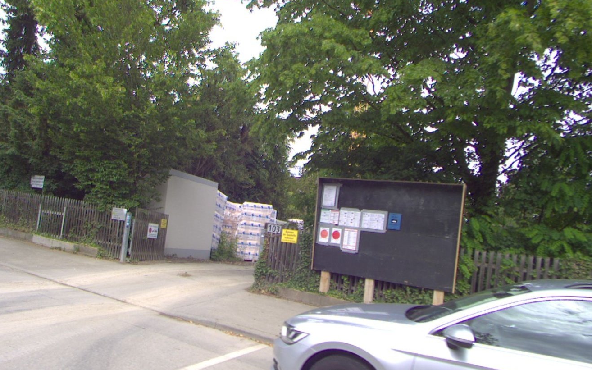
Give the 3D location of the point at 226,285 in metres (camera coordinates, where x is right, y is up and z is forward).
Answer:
(-1.54, -2.15, 9.65)

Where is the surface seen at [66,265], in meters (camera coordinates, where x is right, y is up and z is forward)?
(-5.30, -1.76, 9.67)

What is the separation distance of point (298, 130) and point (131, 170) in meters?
5.87

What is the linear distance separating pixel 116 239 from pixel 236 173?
1439 centimetres

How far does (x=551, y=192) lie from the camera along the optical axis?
7.71 metres

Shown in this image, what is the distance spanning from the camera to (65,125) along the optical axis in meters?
12.0

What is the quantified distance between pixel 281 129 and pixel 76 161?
6.21 metres

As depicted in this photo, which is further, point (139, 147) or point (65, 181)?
point (65, 181)

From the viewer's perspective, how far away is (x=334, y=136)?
34.1 ft

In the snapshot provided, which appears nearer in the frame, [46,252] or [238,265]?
[46,252]

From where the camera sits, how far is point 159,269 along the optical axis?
10540 mm

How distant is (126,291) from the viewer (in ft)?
25.8

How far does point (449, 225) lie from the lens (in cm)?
764

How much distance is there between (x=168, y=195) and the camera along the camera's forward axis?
13.8m

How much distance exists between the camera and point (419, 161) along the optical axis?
847 cm

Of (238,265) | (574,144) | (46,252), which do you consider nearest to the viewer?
(574,144)

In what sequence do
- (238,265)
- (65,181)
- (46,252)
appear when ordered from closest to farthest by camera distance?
(46,252)
(65,181)
(238,265)

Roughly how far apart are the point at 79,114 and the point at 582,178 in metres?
11.0

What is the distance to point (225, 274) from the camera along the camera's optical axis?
11514 millimetres

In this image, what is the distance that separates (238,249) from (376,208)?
1215cm

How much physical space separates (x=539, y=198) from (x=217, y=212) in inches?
485

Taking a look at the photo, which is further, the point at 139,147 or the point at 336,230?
the point at 139,147

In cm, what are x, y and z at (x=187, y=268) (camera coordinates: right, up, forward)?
(-292, -216, 1165)
